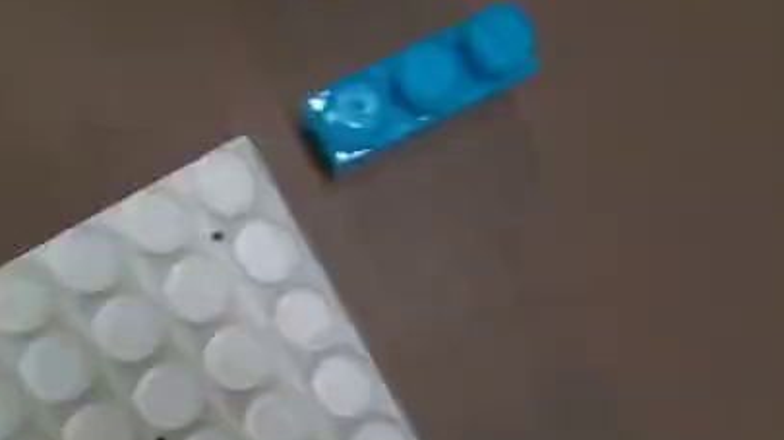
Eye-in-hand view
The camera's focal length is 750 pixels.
Operator: What's the span of the loose blue block along its longest direction? Round it. Answer in a sentence.
Robot: End to end, the loose blue block spans about 11 cm.
Operator: Is the loose blue block's width under 1 cm? Answer yes or no.
Robot: no
Operator: Quick one: depth of the loose blue block? Round it. Answer in a sentence.
Robot: The depth of the loose blue block is 28 cm.
